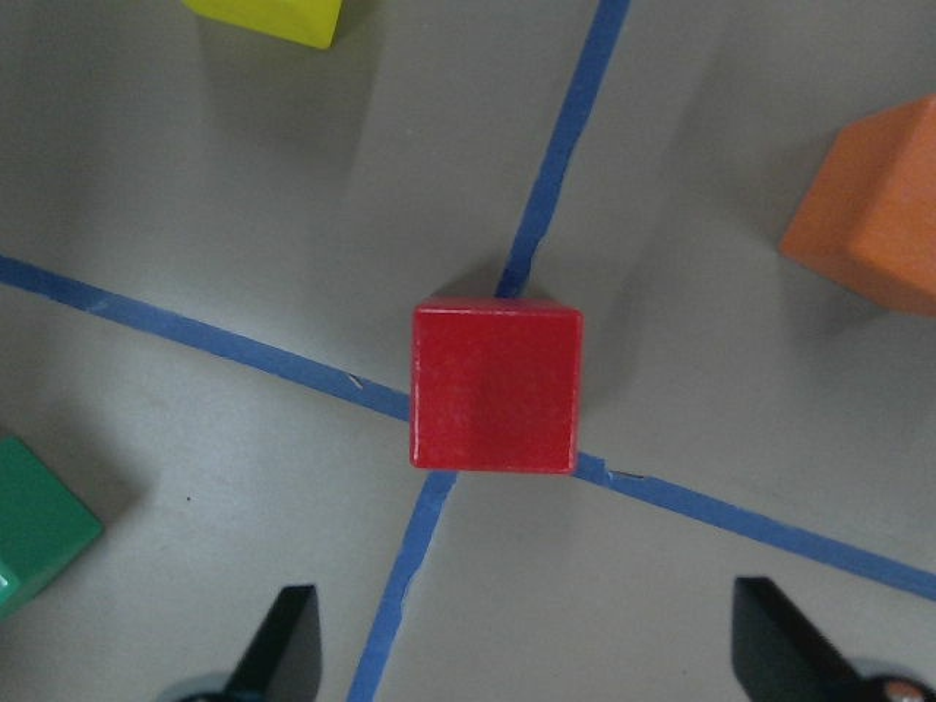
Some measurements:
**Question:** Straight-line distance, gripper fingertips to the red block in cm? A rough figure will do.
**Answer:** 7

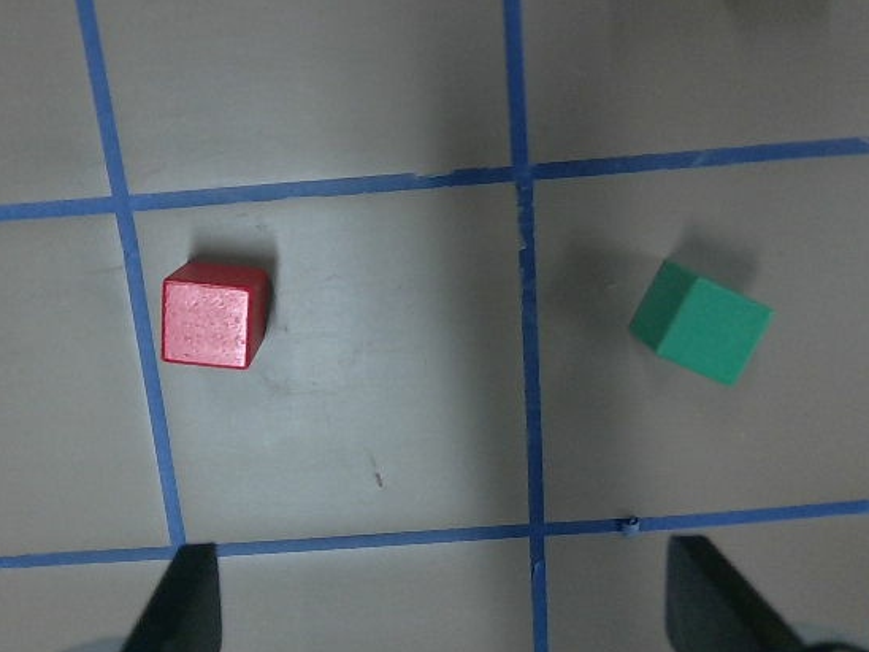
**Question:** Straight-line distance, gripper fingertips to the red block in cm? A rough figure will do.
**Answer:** 27

